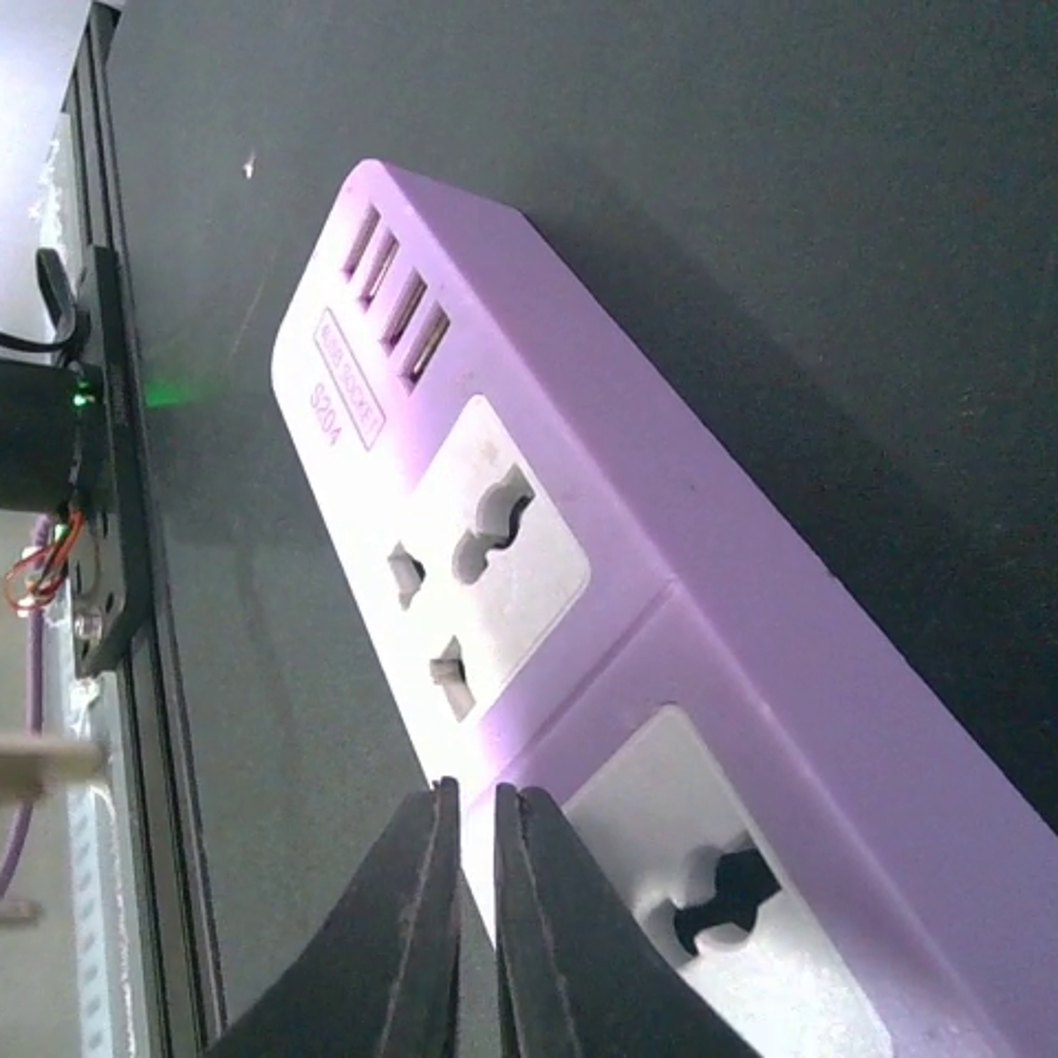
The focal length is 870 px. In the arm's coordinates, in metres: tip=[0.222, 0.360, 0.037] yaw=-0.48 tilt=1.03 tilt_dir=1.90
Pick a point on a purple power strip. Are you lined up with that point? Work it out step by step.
Purple power strip: at (981, 942)
Where the gripper would land, going straight down: (682, 804)
Error right in the image ≈ 0.048 m
Error up in the image ≈ -0.003 m
Image right, in the arm's axes = (cos(yaw), sin(yaw)) = (cos(-0.48), sin(-0.48)) = (0.887, -0.462)
Image up, in the arm's axes = (-sin(yaw), cos(yaw)) = (0.462, 0.887)
Move = error right * image right + error up * image up = 0.048 * (0.887, -0.462) + (-0.003) * (0.462, 0.887) = (0.041, -0.025) m
Goal = tip + move = (0.222, 0.360) + (0.041, -0.025) = (0.263, 0.335) m
Distance to move = sqrt(0.041^2 + (-0.025)^2) = 0.048 m
Lined up (within 0.02 m)? 0.048 >= 0.02, so no
